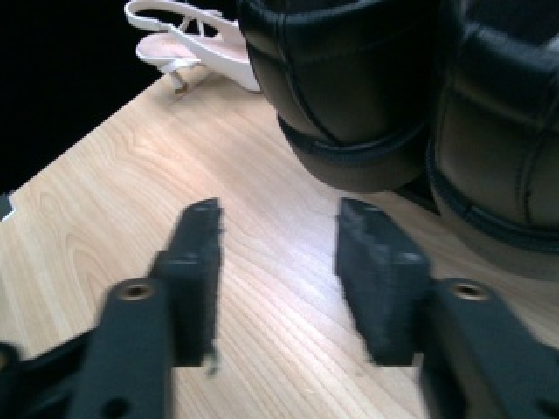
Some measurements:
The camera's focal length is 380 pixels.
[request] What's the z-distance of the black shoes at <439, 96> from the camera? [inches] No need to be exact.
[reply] 4 inches
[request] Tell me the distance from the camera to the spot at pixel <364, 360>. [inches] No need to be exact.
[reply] 9 inches
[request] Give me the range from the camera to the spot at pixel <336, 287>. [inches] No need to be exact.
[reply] 11 inches
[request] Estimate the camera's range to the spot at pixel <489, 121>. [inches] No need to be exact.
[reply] 4 inches
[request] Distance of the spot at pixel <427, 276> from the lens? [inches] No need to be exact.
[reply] 3 inches
